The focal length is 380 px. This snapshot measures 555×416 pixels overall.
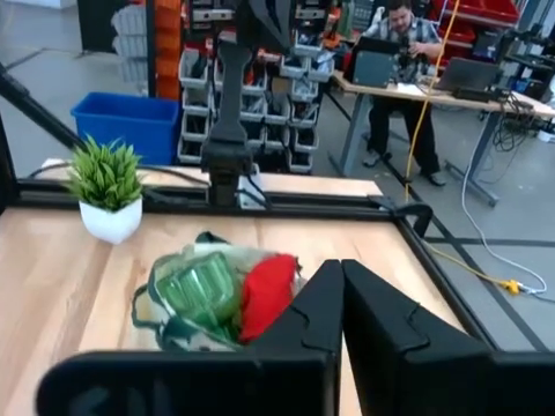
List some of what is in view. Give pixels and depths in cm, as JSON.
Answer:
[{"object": "desk", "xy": [416, 91], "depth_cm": 225.7}]

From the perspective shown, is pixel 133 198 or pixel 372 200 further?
pixel 372 200

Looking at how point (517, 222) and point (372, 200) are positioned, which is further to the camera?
point (517, 222)

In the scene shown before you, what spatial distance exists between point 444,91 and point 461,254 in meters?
1.061

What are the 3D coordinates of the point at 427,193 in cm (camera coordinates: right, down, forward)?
(116.7, -11.3, 283.9)

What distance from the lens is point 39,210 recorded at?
66.2 centimetres

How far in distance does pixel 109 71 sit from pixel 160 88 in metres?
1.854

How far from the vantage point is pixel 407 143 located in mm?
3613

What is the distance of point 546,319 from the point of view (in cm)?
181.1

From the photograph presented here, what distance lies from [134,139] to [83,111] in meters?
0.388

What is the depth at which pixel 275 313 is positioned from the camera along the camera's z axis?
1.234ft

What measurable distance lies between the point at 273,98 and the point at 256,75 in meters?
0.171

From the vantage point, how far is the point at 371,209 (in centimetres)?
79.5

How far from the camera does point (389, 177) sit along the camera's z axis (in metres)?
2.967

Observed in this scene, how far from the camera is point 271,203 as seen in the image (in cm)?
75.0

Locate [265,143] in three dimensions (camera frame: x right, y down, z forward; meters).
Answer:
(-0.070, -0.399, 2.352)

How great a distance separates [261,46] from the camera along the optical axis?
45.0 centimetres

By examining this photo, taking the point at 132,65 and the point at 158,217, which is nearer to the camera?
the point at 158,217
